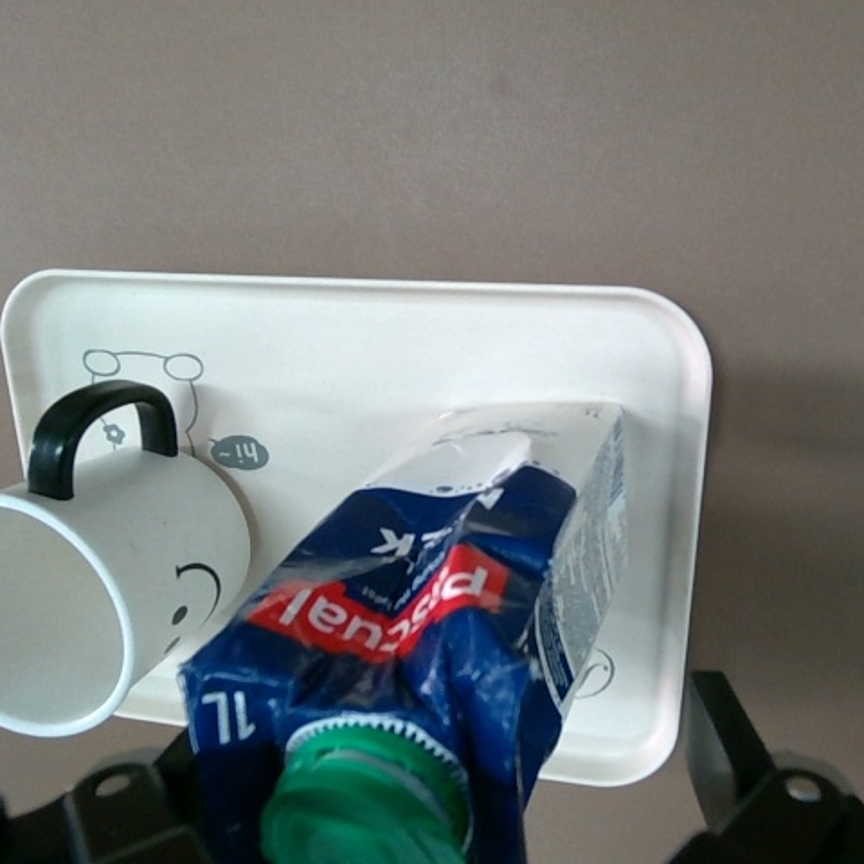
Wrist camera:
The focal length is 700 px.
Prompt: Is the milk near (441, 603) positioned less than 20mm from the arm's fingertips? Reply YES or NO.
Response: NO.

